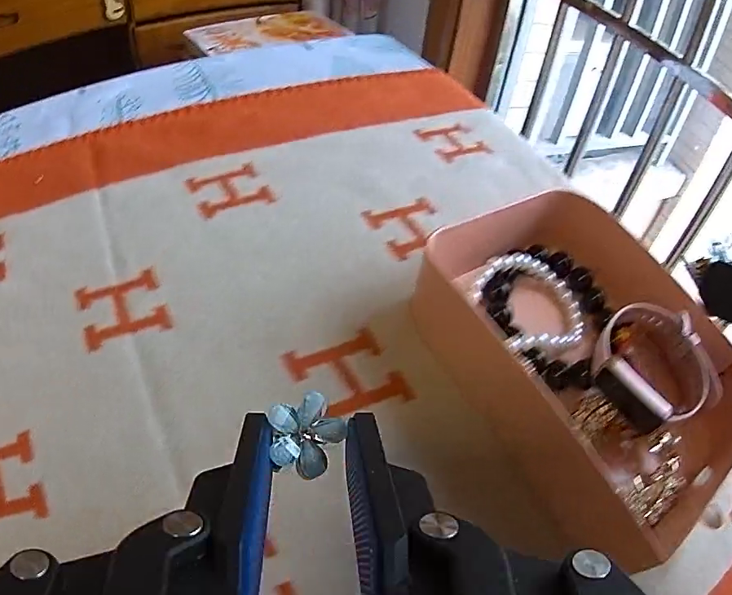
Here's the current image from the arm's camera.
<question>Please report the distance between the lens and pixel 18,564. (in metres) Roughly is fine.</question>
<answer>0.06 metres</answer>
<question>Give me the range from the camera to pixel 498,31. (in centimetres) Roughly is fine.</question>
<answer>79 centimetres</answer>
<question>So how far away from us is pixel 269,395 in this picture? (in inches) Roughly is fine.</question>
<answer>9 inches</answer>
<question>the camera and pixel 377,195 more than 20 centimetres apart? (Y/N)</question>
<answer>Y</answer>
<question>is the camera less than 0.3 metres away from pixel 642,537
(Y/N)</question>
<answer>Y</answer>
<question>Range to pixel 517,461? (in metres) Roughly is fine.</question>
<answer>0.22 metres</answer>
